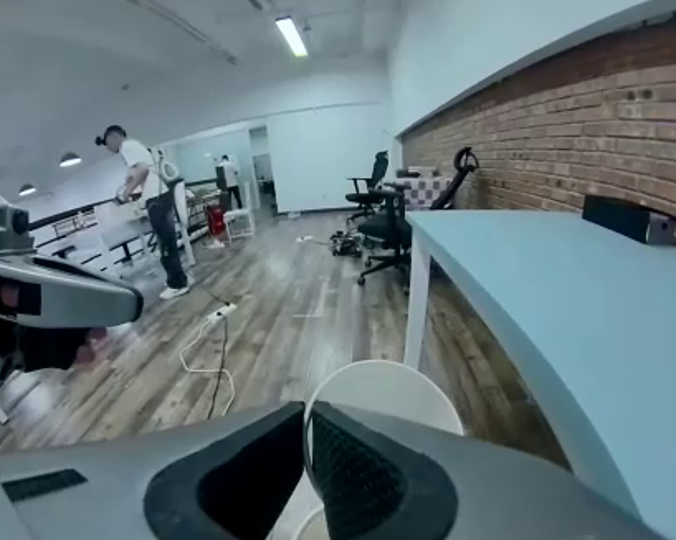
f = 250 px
[request] Please tell me the depth of point (x=356, y=103) as seen from the camera. Give it in m.
[reply] 4.47
[request] does the cup at (x=382, y=388) sit further than 0.29 m away from the lens
[reply] No.
[request] Guess how far point (x=263, y=58) is from the lens. Give it in m.
[reply] 4.10
